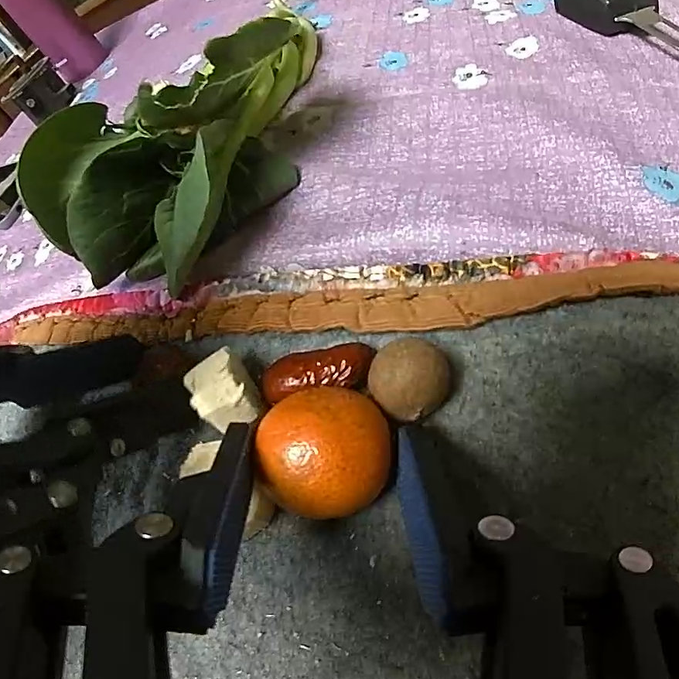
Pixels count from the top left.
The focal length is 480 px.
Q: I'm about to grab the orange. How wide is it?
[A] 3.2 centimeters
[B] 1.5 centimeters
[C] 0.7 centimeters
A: [A] 3.2 centimeters
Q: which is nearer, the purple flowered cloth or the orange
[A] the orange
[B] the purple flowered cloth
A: [A] the orange
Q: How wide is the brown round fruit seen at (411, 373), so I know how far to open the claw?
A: 2.1 centimeters
